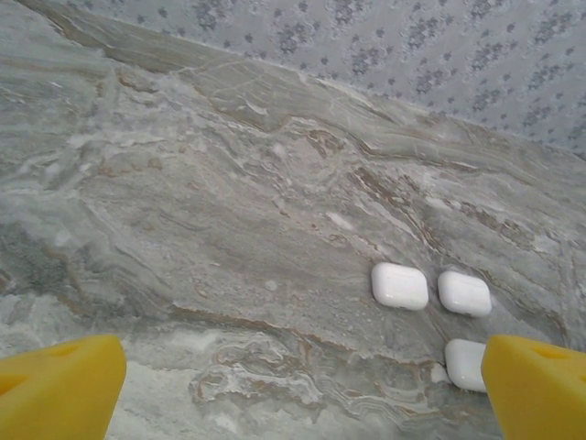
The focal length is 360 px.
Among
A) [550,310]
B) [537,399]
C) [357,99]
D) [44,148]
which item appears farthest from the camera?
[357,99]

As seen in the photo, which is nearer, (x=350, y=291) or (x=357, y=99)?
(x=350, y=291)

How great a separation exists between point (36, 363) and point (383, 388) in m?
0.30

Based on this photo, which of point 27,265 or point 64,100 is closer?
point 27,265

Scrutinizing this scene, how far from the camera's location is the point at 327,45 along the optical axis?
1.703 ft

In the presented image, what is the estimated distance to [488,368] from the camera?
0.09 metres

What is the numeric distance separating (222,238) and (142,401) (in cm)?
14.6

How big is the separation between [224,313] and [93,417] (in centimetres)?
22.5

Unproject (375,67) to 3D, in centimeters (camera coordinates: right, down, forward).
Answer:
(12.1, -23.5, 55.0)

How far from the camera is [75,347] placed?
78mm

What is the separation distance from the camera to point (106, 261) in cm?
29.2

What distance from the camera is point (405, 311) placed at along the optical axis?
1.187ft

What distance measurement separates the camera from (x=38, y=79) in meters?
0.37

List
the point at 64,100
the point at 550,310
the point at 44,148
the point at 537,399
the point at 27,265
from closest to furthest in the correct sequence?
the point at 537,399, the point at 27,265, the point at 44,148, the point at 64,100, the point at 550,310

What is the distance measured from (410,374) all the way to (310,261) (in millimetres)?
138

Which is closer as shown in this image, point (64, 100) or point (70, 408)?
point (70, 408)

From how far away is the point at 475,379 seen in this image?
325 mm

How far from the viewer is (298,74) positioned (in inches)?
20.65

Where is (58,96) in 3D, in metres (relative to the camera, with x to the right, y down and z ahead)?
(-0.245, -0.127, 0.363)

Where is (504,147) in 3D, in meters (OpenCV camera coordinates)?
(0.354, -0.126, 0.610)

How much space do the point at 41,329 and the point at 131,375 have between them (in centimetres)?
7.1

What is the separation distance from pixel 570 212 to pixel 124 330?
649mm

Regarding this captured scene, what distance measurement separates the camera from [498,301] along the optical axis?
412 millimetres
